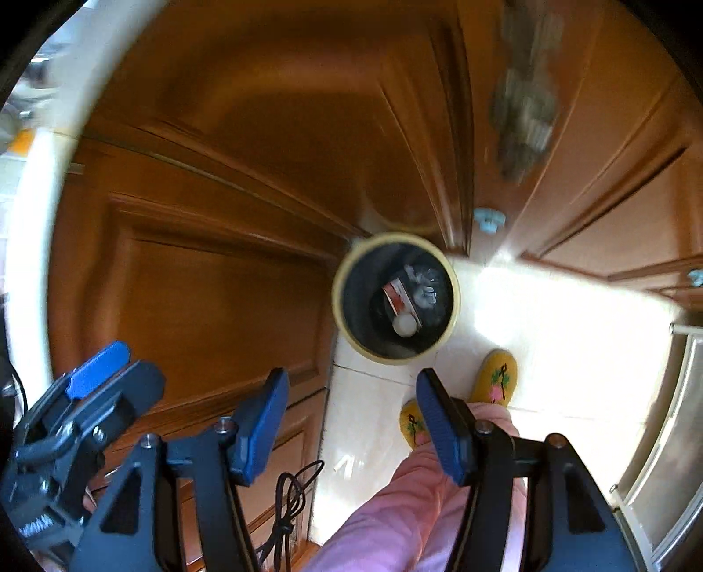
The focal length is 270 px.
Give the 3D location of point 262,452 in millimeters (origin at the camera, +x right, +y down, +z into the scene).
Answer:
(-29, 49, 74)

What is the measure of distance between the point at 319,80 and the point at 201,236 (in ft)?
0.925

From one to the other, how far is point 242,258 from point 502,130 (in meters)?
0.389

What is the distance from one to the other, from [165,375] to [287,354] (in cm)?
29.2

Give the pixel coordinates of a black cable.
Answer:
[285, 496]

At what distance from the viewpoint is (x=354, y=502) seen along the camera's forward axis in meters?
0.784

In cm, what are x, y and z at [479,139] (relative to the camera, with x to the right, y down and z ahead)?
(7.2, -9.3, 12.1)

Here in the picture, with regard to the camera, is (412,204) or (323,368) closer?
(412,204)

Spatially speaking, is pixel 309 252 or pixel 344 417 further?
pixel 344 417

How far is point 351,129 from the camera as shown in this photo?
151 mm

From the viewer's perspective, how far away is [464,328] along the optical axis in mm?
652

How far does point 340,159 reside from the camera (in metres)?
0.210

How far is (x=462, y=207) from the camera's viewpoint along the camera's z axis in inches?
10.11

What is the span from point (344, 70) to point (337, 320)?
462mm

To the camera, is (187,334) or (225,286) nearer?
(187,334)

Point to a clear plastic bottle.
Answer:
[424, 291]

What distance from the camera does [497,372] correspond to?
591 mm

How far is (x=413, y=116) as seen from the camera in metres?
0.121

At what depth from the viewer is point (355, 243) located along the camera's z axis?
0.727m
